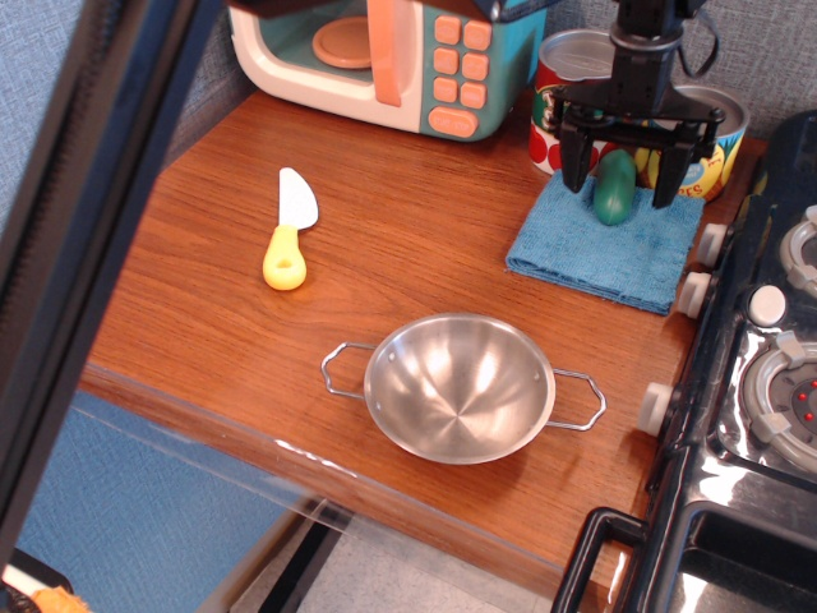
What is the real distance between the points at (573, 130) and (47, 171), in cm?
36.7
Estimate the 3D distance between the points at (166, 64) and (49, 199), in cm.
4.0
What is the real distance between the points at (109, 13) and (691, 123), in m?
0.38
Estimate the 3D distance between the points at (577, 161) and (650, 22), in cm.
10.0
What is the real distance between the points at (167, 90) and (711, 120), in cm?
36.1
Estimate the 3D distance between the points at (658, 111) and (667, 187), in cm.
4.9
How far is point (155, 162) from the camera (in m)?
0.18
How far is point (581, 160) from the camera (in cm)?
50.0
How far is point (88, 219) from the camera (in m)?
0.18
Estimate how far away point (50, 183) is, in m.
0.17
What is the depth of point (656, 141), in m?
0.47
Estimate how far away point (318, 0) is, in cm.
17.8
